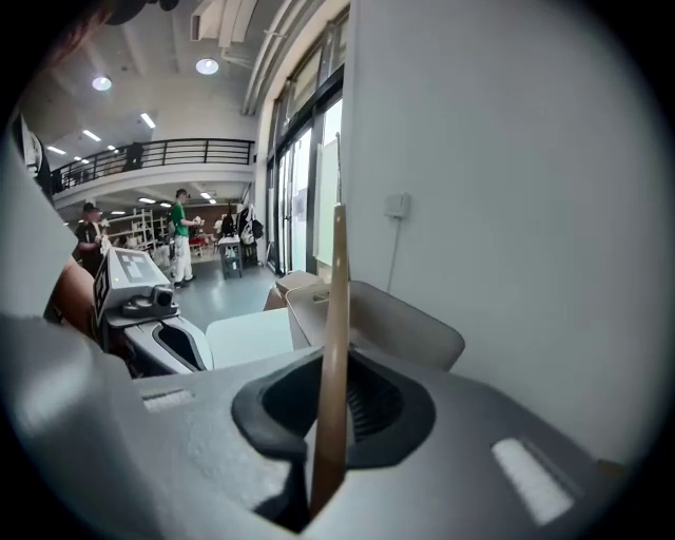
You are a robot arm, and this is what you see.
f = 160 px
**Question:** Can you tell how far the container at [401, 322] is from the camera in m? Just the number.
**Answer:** 0.39

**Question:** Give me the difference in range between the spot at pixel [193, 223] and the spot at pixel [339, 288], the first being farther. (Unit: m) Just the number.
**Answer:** 3.43

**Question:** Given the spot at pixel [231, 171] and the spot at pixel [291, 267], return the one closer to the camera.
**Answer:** spot at pixel [291, 267]

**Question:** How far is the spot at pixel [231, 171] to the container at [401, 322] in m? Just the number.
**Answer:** 5.37

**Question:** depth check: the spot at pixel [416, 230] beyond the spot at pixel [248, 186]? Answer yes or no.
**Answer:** No

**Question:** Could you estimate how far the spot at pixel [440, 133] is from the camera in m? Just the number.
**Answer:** 0.37

